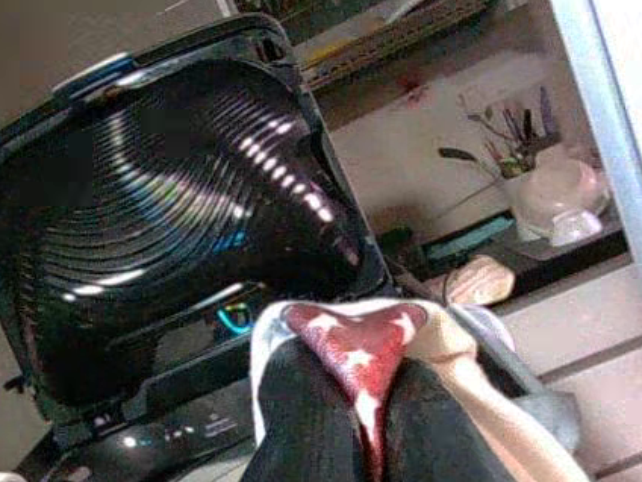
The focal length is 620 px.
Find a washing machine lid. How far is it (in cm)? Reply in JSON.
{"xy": [170, 197], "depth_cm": 70.7}
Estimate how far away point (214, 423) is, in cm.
75.6
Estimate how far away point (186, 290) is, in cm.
72.3
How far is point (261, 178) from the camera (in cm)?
69.8
